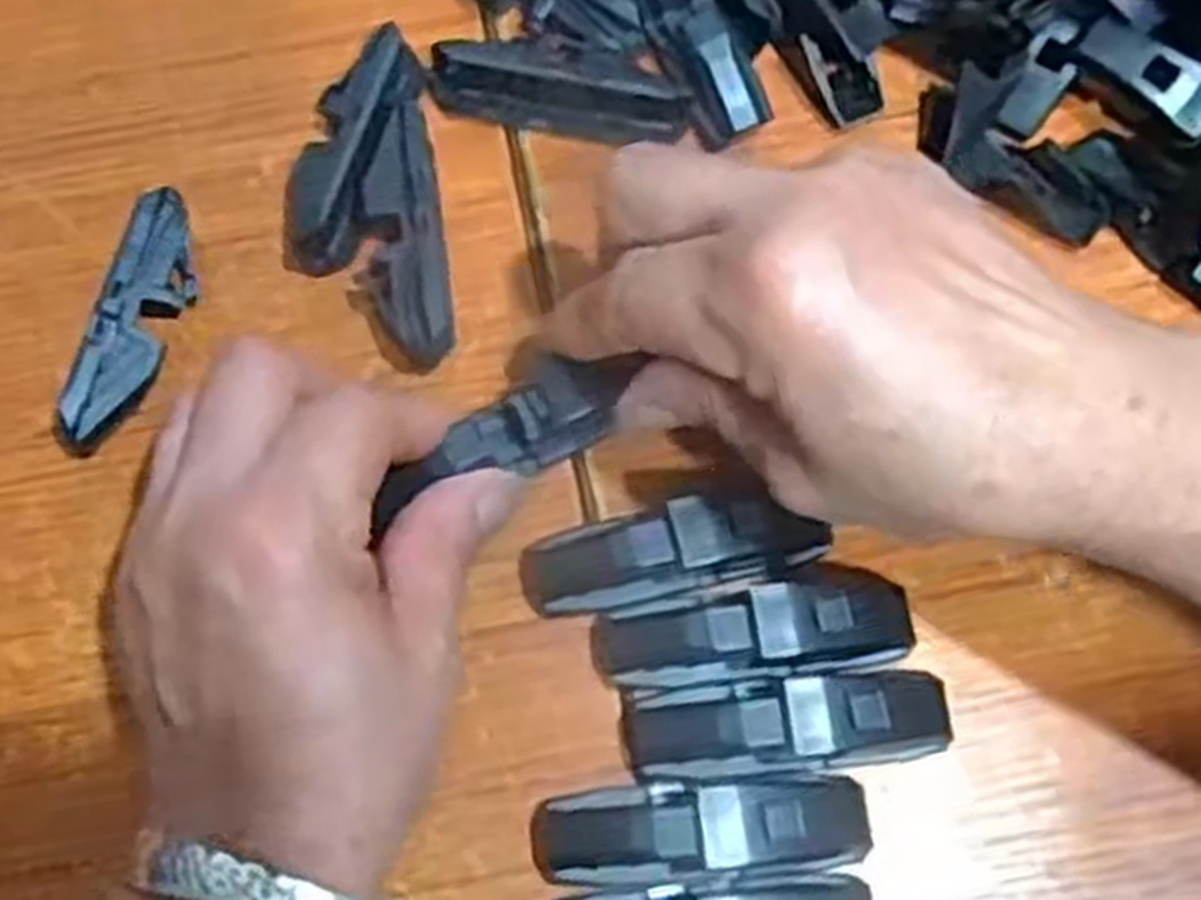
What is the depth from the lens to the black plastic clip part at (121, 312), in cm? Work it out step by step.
Edges: (181, 195), (74, 454)
Physical size across the view: about 7.6 cm
Size in the image = sqrt((181 - 74)^2 + (454 - 195)^2) = 280 px
Focal length: about 1340 px
Distance = focal length * physical size / size in the image = 1340 * 7.6 / 280 = 36.4 cm
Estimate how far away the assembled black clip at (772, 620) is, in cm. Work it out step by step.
Edges: (589, 642), (908, 605)
Physical size across the view: about 7.8 cm
Size in the image = sqrt((908 - 589)^2 + (642 - 605)^2) = 321 px
Distance = focal length * physical size / size in the image = 1340 * 7.8 / 321 = 32.6 cm
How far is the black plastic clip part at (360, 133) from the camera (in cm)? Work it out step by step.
Edges: (397, 27), (299, 272)
Physical size across the view: about 7.5 cm
Size in the image = sqrt((397 - 299)^2 + (272 - 27)^2) = 264 px
Distance = focal length * physical size / size in the image = 1340 * 7.5 / 264 = 38.1 cm
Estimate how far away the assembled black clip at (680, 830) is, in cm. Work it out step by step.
Edges: (531, 846), (868, 815)
Physical size across the view: about 7.9 cm
Size in the image = sqrt((868 - 531)^2 + (846 - 815)^2) = 338 px
Distance = focal length * physical size / size in the image = 1340 * 7.9 / 338 = 31.3 cm
